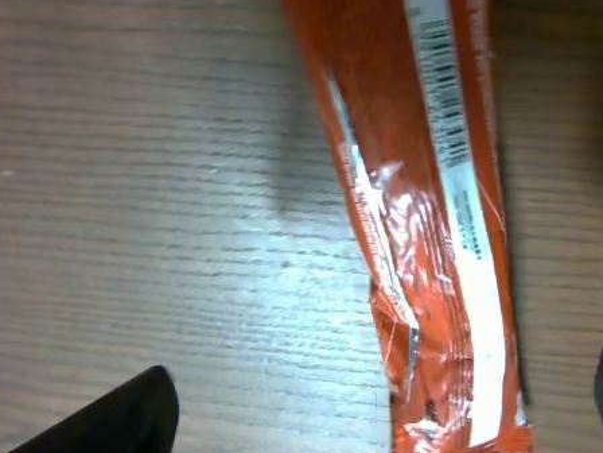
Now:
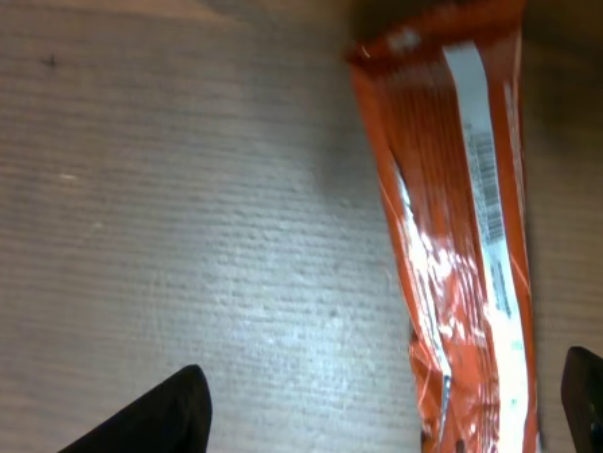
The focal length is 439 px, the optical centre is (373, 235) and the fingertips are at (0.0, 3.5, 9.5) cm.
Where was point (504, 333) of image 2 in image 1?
[472, 277]
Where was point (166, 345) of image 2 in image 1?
[107, 307]
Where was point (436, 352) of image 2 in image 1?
[399, 302]
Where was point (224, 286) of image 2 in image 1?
[159, 237]
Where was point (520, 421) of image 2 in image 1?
[497, 378]
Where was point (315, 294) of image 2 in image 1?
[263, 242]
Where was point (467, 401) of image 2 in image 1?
[437, 356]
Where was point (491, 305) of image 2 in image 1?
[456, 243]
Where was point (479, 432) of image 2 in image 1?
[452, 390]
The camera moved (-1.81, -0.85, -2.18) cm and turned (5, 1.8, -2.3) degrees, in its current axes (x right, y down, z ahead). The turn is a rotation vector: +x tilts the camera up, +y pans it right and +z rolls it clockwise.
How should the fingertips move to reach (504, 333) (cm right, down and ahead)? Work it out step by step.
Same point in image 1: (472, 277)
Lens distortion: small
With the camera's turn undone = (472, 277) rotated by (-5, -1.8, 2.3) degrees = (456, 319)
Shift in x = 456 - 504 = -48 px
Pixels from centre = 456 - 373 = 83 px
Depth = (focal length * move right - pixels from centre * move ahead) / shift = (439 * (-1.81) - 83 * (-2.18)) / (-48) = (-794.59 - (-180.94)) / (-48) = -613.65 / (-48) = 12.8 cm
Right of the camera = (x - centre x) * depth / focal length = (504 - 373) * 12.8 / 439 = 3.8 cm
Down from the camera = (y - centre y) * depth / focal length = (333 - 235) * 12.8 / 439 = 2.9 cm
From the fingertips = (right, down, depth) - fingertips = (3.8, 2.9, 12.8) - (0.0, 3.5, 9.5) = (3.8, -0.6, 3.3) cm
Between the fingers? no
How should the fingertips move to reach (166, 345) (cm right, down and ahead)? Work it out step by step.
Same point in image 1: (107, 307)
Lens distortion: small
With the camera's turn undone = (107, 307) rotated by (-5, -1.8, 2.3) degrees = (79, 337)
Shift in x = 79 - 166 = -87 px
Pixels from centre = 79 - 373 = -294 px
Depth = (focal length * move right - pixels from centre * move ahead) / shift = (439 * (-1.81) - (-294) * (-2.18)) / (-87) = (-794.59 - 640.92) / (-87) = -1435.51 / (-87) = 16.5 cm
Right of the camera = (x - centre x) * depth / focal length = (166 - 373) * 16.5 / 439 = -7.8 cm
Down from the camera = (y - centre y) * depth / focal length = (345 - 235) * 16.5 / 439 = 4.1 cm
From the fingertips = (right, down, depth) - fingertips = (-7.8, 4.1, 16.5) - (0.0, 3.5, 9.5) = (-7.8, 0.6, 7.0) cm
Between the fingers? no
